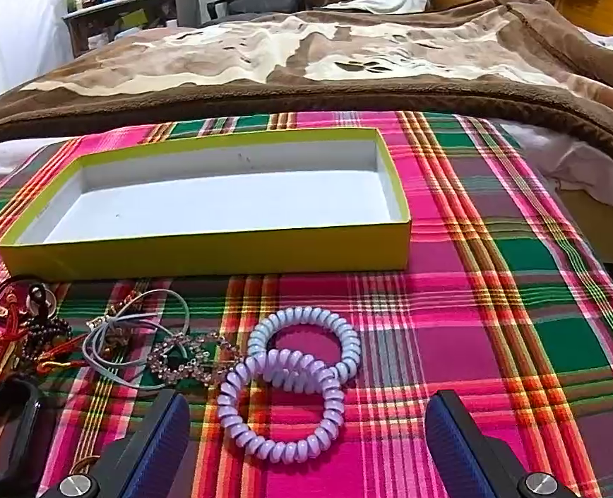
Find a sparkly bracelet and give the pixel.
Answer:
(193, 357)

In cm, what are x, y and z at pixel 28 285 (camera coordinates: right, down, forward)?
(-19.6, 2.1, 26.2)

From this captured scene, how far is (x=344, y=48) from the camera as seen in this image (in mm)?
1134

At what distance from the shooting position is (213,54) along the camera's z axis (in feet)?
3.475

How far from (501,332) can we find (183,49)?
126.7 centimetres

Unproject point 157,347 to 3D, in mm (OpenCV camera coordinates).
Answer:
(-75, 48, 204)

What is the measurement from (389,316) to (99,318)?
0.163 metres

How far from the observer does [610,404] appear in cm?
16.7

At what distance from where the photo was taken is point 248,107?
60.9 cm

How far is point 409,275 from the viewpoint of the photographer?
25.2 centimetres

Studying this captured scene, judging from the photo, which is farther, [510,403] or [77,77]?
[77,77]

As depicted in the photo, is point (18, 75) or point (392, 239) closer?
point (392, 239)

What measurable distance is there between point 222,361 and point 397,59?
40.37 inches

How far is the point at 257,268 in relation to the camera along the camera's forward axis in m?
0.256

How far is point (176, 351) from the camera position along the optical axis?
0.202 m

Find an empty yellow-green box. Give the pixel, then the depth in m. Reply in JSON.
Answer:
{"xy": [200, 256], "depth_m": 0.250}

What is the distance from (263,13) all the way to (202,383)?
2380mm

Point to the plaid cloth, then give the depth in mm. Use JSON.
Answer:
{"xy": [395, 438], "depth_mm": 168}

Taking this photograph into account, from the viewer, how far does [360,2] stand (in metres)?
2.176

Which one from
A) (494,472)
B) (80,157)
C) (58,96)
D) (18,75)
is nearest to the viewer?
(494,472)
